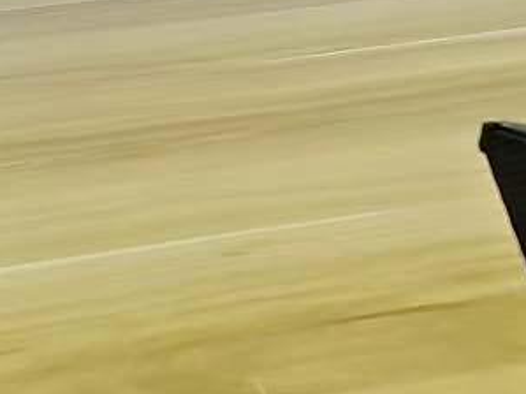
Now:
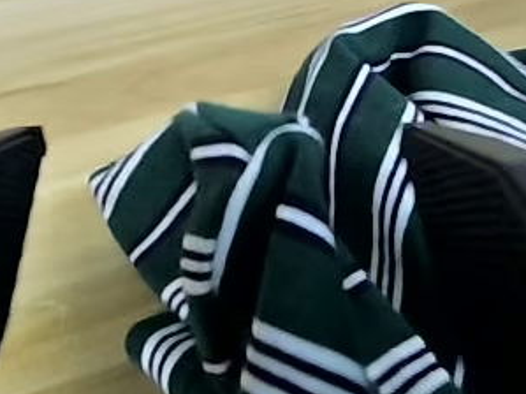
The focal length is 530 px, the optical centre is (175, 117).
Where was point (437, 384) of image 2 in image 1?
out of view
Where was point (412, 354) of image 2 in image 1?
out of view
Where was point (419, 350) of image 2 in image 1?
out of view
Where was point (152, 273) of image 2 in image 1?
out of view
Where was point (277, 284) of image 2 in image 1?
out of view
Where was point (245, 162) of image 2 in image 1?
out of view
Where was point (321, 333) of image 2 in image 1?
out of view
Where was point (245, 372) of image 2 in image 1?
out of view
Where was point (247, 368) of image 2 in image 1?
out of view
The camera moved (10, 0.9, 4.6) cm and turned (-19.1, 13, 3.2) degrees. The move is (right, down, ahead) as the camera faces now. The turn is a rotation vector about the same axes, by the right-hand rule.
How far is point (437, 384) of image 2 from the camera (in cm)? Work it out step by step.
Same point in image 1: out of view, so can't triangulate
Estimated depth ~ 8.7 cm
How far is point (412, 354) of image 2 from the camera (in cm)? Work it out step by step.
Same point in image 1: out of view, so can't triangulate
Estimated depth ~ 8.9 cm
